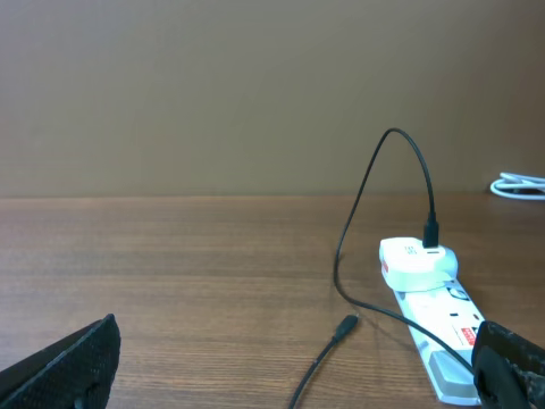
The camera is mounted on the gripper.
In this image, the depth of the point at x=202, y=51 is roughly 554 millimeters.
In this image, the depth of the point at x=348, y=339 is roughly 330 millimeters.
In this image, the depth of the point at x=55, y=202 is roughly 662 millimeters.
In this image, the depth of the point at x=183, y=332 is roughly 355 millimeters.
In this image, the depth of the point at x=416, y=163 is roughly 595 millimeters.
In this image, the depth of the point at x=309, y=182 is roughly 628 millimeters.
